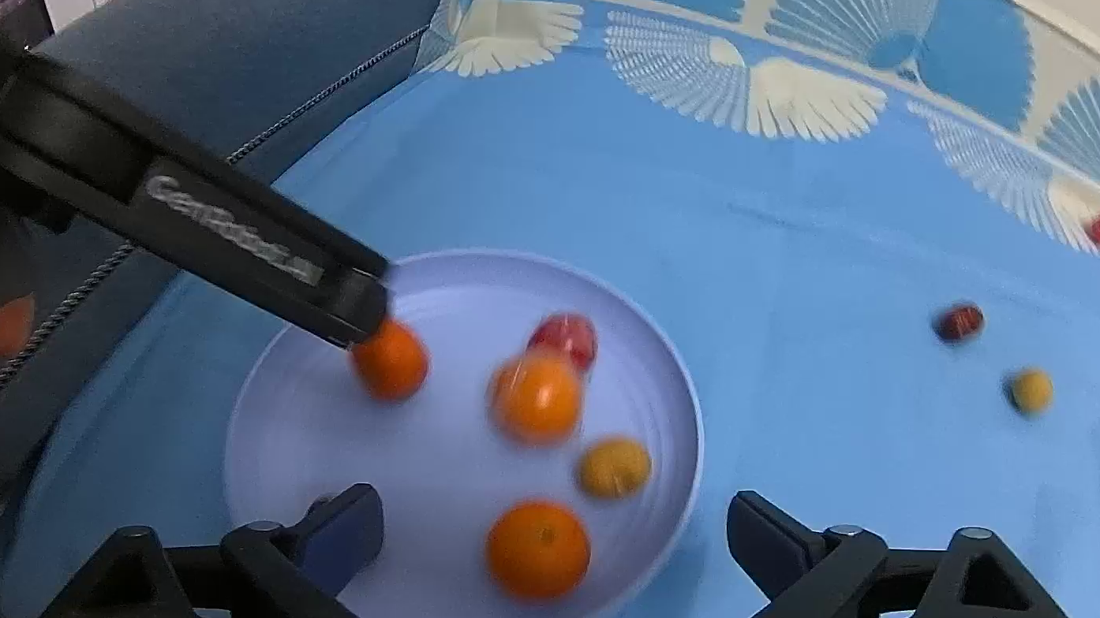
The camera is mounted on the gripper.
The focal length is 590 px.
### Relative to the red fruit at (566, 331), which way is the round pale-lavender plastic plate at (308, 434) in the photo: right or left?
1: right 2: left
2

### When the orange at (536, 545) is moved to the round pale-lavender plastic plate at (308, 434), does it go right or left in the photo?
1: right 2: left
2

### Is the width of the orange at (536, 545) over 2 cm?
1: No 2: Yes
2

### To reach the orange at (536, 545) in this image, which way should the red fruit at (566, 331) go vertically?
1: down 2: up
1

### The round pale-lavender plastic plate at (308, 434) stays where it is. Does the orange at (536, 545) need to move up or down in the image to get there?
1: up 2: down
1

